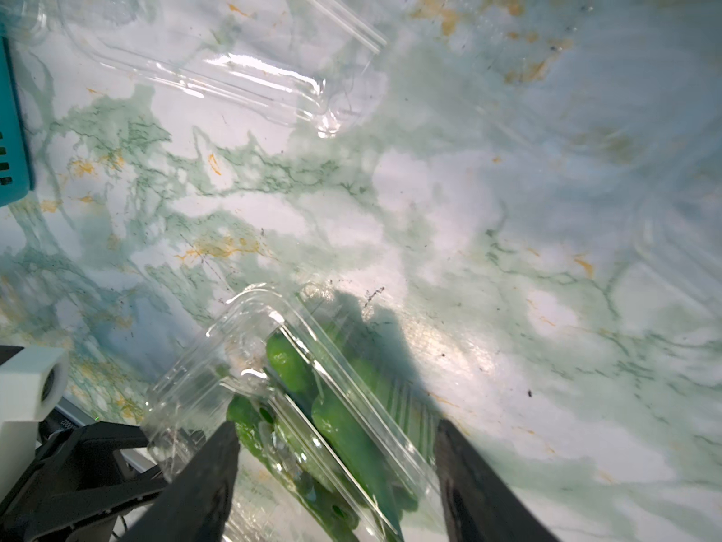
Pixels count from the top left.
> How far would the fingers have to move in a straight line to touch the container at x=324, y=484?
It's 71 mm.
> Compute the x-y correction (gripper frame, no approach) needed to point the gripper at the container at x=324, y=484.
The gripper should go 1 mm left and 66 mm down.
